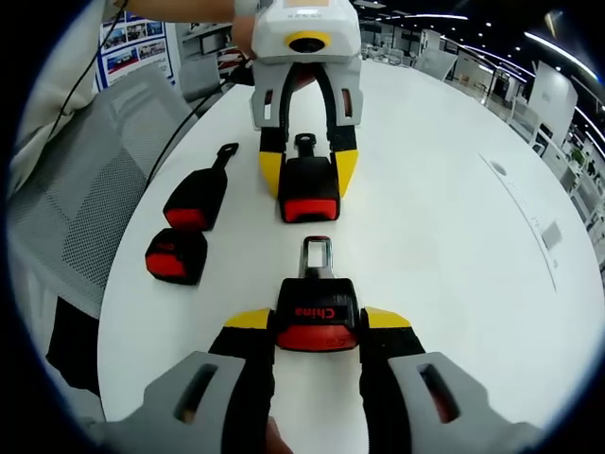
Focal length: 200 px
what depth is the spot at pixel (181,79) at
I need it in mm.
1403 millimetres
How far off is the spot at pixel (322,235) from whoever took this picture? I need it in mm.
173 millimetres
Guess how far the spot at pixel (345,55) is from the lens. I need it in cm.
11.7 centimetres
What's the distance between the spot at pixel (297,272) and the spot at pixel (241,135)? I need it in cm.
25.1 centimetres
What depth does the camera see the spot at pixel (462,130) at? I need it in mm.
352 millimetres
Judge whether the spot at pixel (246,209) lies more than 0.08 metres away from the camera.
yes
